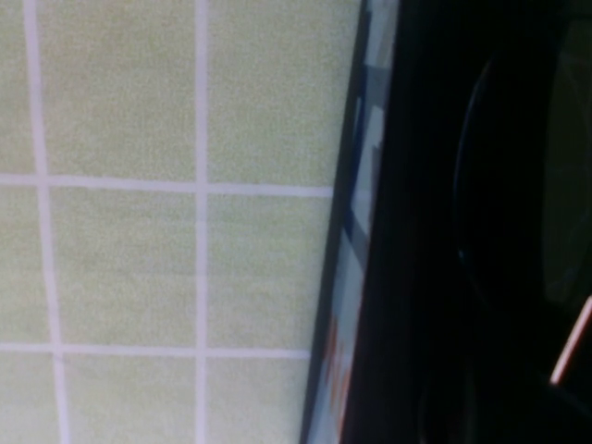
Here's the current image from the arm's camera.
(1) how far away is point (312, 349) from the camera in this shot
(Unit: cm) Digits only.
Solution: 16.0
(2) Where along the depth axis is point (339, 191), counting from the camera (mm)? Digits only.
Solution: 146
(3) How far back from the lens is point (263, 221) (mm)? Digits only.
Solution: 148
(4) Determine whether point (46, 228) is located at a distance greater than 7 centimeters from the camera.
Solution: Yes
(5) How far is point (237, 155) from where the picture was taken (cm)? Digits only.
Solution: 14.2
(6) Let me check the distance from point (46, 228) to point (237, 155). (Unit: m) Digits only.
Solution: 0.053
